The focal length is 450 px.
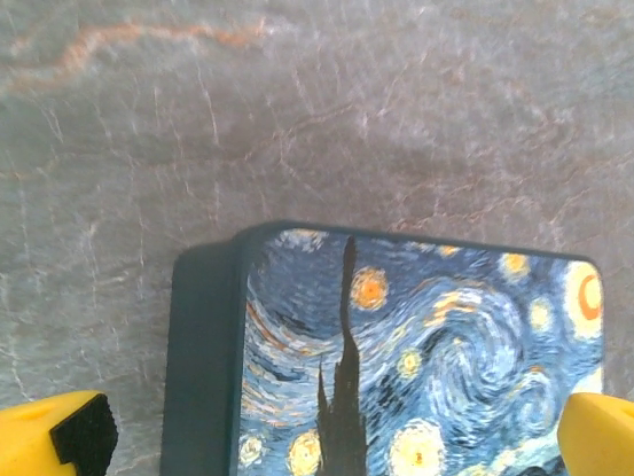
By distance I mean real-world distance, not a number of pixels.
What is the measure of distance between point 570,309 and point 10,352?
20.6cm

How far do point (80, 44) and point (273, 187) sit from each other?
0.088m

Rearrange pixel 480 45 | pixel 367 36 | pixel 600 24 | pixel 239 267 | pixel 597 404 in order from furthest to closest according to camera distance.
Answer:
pixel 600 24
pixel 480 45
pixel 367 36
pixel 239 267
pixel 597 404

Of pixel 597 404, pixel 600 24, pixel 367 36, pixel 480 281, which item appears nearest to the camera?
pixel 597 404

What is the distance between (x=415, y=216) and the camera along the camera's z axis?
242 millimetres

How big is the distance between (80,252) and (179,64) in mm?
82

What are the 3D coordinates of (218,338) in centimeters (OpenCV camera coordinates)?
(-2.5, 2.6, 11.6)

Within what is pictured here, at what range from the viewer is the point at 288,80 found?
207 millimetres

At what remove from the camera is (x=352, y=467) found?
4.80 inches

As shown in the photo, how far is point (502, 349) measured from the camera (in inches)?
6.20

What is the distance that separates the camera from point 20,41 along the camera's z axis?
0.154 meters

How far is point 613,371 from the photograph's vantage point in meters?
0.341

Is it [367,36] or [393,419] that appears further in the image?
[367,36]

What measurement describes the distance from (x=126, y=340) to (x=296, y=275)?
8.4cm

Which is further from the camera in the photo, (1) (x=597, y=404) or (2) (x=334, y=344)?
(2) (x=334, y=344)

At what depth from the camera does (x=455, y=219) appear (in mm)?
258

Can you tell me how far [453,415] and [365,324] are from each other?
4.8 cm

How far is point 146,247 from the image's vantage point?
0.556 feet

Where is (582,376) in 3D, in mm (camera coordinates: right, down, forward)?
(112, 58, 184)

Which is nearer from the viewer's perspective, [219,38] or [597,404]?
[597,404]

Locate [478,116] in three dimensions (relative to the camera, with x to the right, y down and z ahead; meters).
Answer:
(0.099, -0.075, 0.275)

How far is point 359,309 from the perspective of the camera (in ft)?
0.414

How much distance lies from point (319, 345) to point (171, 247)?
0.083 meters
